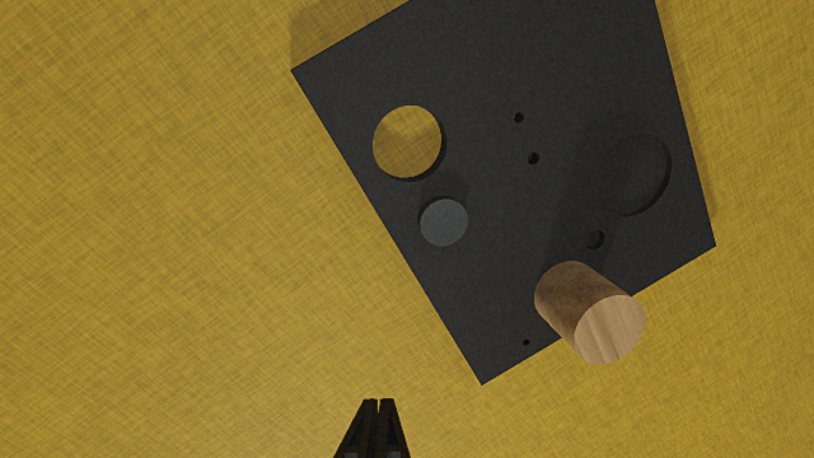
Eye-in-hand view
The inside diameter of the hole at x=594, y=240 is 11 millimeters.
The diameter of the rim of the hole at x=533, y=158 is 6 millimeters.
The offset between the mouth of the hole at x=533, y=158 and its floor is 7 millimeters.
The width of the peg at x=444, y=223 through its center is 23 millimeters.
